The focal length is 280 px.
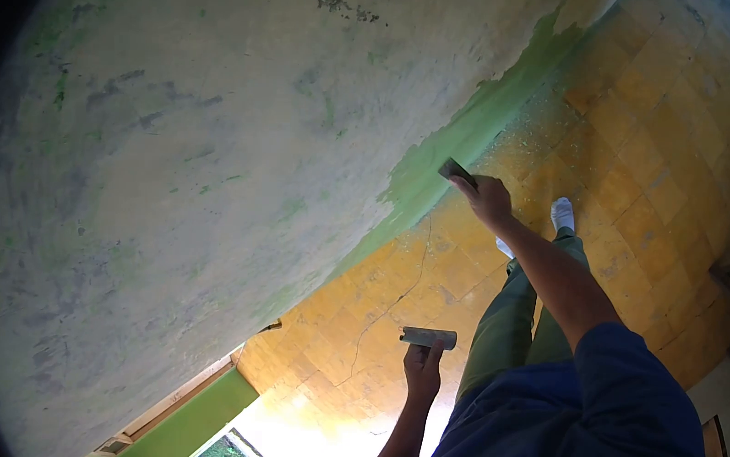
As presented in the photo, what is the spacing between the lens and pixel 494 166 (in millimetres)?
1039

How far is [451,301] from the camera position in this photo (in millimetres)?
1295

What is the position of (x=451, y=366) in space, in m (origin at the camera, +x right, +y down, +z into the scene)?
(0.481, 0.777, 1.402)

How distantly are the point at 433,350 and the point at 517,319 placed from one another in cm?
43.1

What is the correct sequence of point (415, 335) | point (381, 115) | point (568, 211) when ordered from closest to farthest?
point (381, 115), point (415, 335), point (568, 211)

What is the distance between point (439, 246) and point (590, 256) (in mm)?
708

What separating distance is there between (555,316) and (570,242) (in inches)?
27.06

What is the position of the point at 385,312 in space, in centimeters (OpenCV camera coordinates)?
(11.4, 47.4, 153.9)

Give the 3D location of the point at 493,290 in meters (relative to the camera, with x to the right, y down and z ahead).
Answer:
(0.586, 0.278, 1.175)

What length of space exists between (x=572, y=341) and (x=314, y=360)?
209.0 centimetres

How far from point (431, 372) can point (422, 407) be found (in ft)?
0.227

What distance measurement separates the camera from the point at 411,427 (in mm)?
384

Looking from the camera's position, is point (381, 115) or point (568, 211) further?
point (568, 211)

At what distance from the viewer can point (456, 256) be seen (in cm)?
123.8

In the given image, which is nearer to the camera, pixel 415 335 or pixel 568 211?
pixel 415 335

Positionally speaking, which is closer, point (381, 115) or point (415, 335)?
point (381, 115)

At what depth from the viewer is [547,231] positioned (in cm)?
98.2

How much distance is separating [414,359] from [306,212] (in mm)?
291

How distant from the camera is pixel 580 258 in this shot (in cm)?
73.1

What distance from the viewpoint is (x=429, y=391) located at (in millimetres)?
397

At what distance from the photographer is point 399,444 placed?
36.8 centimetres

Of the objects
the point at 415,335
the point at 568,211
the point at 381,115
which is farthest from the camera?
the point at 568,211

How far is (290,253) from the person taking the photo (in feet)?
1.269
